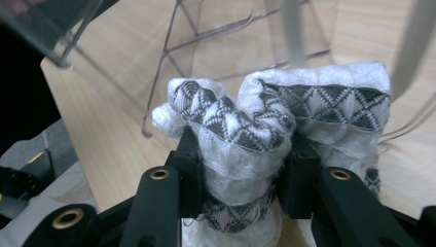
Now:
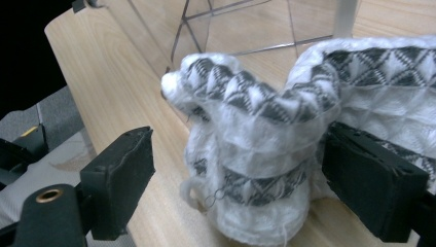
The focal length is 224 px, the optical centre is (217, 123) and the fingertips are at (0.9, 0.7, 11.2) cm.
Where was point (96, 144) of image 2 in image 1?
[89, 178]
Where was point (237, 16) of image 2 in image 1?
[221, 40]
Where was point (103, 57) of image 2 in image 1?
[96, 90]
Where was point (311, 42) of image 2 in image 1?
[293, 63]
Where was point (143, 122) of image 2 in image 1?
[134, 154]
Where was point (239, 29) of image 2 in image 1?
[223, 53]
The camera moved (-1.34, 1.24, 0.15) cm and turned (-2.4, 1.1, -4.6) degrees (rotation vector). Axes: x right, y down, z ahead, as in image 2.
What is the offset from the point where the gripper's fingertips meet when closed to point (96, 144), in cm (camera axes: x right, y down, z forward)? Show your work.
Match in image 1: (89, 178)
Lens distortion: small
Without the rotation = (89, 178) rotated by (2.4, -1.1, 4.6) degrees = (81, 158)
Shift in x = 81 − 96 = -15 px
Pixels from centre = 81 − 217 = -136 px
Depth = (focal length × move right − pixels from centre × move ahead) ÷ shift = (224 × (-1.34) − (-136) × 0.15) ÷ (-15) = (-300.16 − (-20.4)) ÷ (-15) = -279.76 ÷ (-15) = 18.7 cm
Right of the camera = (x − centre x) × depth ÷ focal length = (96 − 217) × 18.7 ÷ 224 = -10.1 cm
Down from the camera = (y − centre y) × depth ÷ focal length = (144 − 123) × 18.7 ÷ 224 = 1.8 cm
Offset = (right, down, depth) − fingertips = (-10.1, 1.8, 18.7) − (0.9, 0.7, 11.2) = (-11.0, 1.1, 7.5) cm
Would closing now pinch that exact spot? no
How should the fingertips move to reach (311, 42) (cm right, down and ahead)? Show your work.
Match in image 1: (293, 63)
Lens distortion: small
Without the rotation = (293, 63) rotated by (2.4, -1.1, 4.6) degrees = (294, 59)
Shift in x = 294 − 311 = -17 px
Pixels from centre = 294 − 217 = 77 px
Depth = (focal length × move right − pixels from centre × move ahead) ÷ shift = (224 × (-1.34) − 77 × 0.15) ÷ (-17) = (-300.16 − 11.55) ÷ (-17) = -311.71 ÷ (-17) = 18.3 cm
Right of the camera = (x − centre x) × depth ÷ focal length = (311 − 217) × 18.3 ÷ 224 = 7.7 cm
Down from the camera = (y − centre y) × depth ÷ focal length = (42 − 123) × 18.3 ÷ 224 = -6.6 cm
Offset = (right, down, depth) − fingertips = (7.7, -6.6, 18.3) − (0.9, 0.7, 11.2) = (6.8, -7.3, 7.1) cm
Would closing now pinch that exact spot? no
